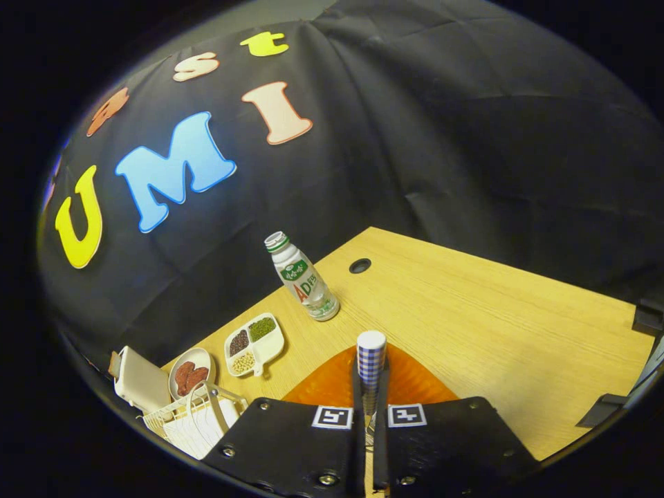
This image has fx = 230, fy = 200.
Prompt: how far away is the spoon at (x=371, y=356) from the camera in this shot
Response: 3.5 inches

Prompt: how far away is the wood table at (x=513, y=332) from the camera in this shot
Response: 7.7 inches

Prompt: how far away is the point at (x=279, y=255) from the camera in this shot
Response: 14.1 inches

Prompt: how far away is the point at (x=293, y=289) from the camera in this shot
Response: 15.0 inches

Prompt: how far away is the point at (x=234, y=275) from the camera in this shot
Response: 26.1 inches

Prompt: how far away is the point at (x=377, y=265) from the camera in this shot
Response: 19.9 inches

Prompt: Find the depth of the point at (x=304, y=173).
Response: 28.9 inches

